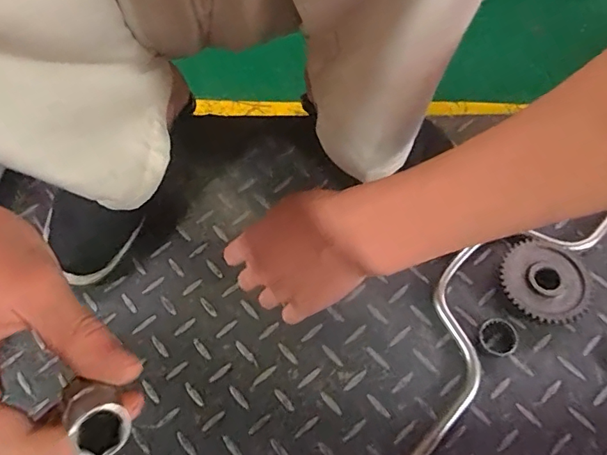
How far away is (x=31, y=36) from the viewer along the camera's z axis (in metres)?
0.229

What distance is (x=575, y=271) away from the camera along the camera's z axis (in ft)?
1.340

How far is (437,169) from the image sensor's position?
25.8cm

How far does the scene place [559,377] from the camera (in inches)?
15.85

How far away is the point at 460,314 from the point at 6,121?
14.67 inches

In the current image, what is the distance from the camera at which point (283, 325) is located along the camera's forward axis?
0.439m

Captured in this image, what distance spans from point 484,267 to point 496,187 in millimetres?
216

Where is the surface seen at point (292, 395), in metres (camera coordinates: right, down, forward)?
(-0.010, 0.143, 0.413)

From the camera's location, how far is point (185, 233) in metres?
0.481

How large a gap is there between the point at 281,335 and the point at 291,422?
0.072 meters

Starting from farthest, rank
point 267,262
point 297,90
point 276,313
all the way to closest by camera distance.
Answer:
point 297,90
point 276,313
point 267,262

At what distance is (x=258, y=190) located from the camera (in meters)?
0.495

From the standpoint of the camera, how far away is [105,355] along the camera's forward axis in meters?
0.196

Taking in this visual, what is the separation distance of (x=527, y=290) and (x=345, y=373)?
173mm

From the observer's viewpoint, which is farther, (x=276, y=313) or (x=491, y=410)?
(x=276, y=313)

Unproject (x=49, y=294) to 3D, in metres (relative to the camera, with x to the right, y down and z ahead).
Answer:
(-0.108, 0.028, 0.199)

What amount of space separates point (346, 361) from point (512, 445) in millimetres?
143

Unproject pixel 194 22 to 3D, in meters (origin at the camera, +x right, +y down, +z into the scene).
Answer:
(-0.093, -0.174, 0.380)

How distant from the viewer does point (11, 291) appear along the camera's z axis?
192 millimetres

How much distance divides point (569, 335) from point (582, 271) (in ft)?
0.182

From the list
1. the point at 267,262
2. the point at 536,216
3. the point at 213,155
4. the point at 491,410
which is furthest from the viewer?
the point at 213,155

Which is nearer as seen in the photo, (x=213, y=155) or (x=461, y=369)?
(x=461, y=369)

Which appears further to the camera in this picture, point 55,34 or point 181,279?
point 181,279
